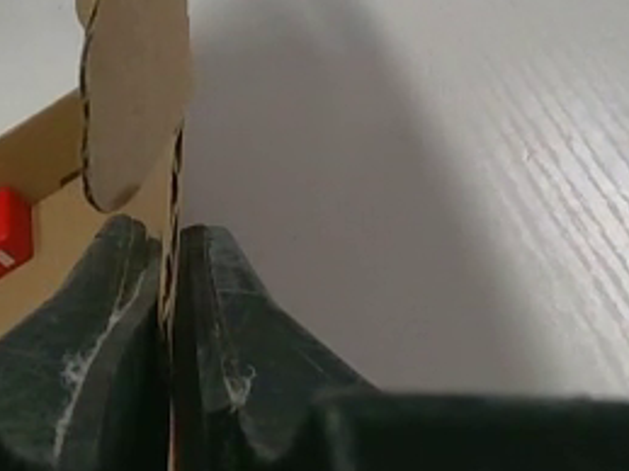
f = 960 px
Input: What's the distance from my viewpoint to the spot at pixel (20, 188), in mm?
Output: approximately 350 mm
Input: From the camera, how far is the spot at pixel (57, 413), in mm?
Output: approximately 75 mm
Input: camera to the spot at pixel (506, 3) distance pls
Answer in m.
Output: approximately 0.31 m
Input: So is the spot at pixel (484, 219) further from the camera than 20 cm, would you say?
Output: yes
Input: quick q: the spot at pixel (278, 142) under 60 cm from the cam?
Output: yes
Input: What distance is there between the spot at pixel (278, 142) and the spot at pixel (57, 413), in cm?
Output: approximately 25 cm
